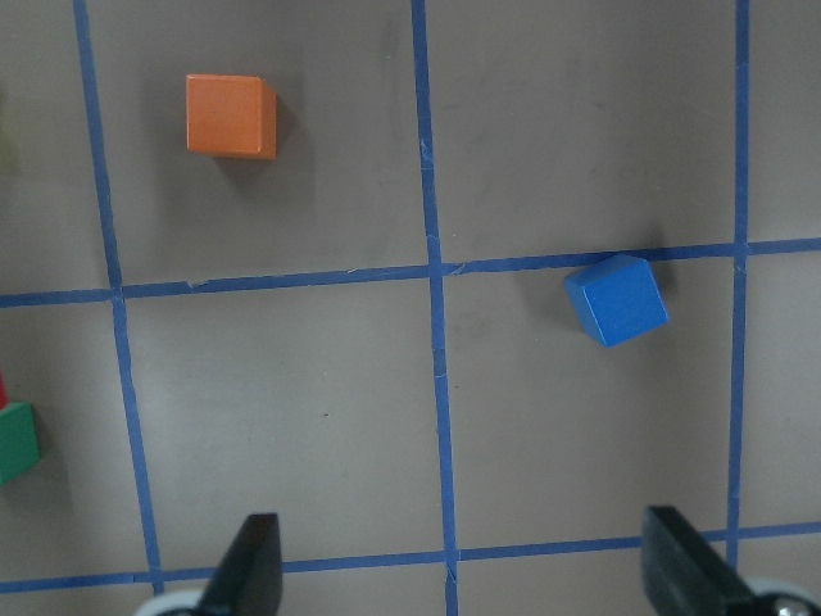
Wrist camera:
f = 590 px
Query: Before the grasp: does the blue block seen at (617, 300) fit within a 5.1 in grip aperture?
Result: Yes
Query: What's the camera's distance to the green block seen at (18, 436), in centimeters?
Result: 45.1 cm
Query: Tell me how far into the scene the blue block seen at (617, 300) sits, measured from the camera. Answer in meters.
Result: 0.413 m
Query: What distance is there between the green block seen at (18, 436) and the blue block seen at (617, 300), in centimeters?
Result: 45.8 cm
